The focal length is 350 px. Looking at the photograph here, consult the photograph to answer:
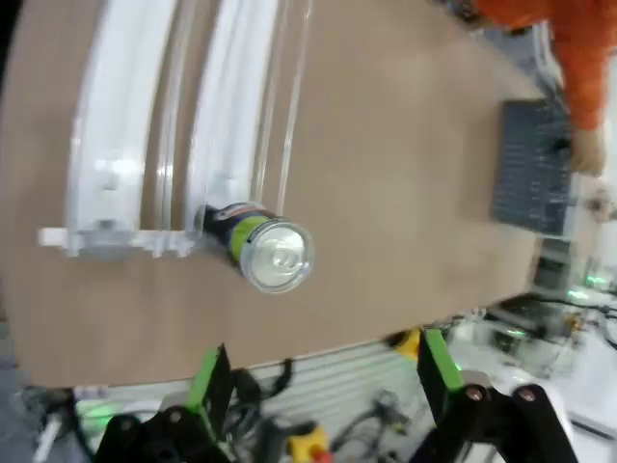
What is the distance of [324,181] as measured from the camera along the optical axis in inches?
17.25

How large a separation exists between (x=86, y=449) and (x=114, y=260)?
1.358ft

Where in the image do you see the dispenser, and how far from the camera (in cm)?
[125, 145], 29.5 cm

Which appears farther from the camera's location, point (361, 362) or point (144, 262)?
point (361, 362)

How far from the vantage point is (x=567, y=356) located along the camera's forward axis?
210.3 cm

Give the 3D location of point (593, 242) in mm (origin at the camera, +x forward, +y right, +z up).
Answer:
(2267, 2417, -49)

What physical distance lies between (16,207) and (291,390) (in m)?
0.594

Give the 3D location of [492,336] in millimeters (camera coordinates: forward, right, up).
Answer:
(2680, 1602, -865)

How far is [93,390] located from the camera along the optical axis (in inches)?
17.23

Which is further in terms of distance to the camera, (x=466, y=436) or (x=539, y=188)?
(x=539, y=188)

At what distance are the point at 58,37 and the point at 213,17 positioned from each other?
164 mm

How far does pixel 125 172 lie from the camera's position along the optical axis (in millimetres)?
301

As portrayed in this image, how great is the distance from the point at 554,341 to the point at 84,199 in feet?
9.777

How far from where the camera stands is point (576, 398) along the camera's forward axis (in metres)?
1.943

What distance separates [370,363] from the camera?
78.5 centimetres

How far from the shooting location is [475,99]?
0.596 meters

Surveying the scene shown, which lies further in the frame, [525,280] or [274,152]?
[525,280]

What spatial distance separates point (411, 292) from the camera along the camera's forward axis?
23.10 inches
